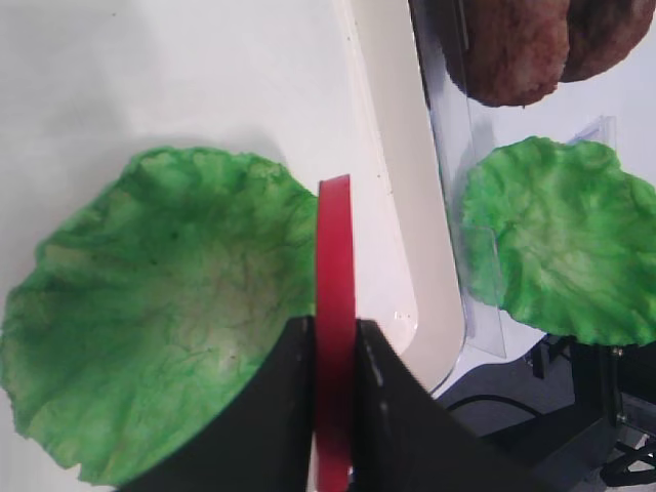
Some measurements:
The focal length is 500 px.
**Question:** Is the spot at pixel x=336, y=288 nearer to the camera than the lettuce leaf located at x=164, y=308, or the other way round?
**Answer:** The spot at pixel x=336, y=288, it seems.

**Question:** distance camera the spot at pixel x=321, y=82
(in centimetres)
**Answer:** The spot at pixel x=321, y=82 sits about 21cm away.

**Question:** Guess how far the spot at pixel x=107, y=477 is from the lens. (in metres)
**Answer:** About 0.16m.

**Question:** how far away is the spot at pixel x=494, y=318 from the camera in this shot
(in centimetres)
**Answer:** Its depth is about 27cm.

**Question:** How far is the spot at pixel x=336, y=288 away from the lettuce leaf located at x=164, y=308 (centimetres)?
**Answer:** That's roughly 8cm.

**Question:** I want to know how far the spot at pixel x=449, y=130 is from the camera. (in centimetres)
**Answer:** It's about 25cm away.

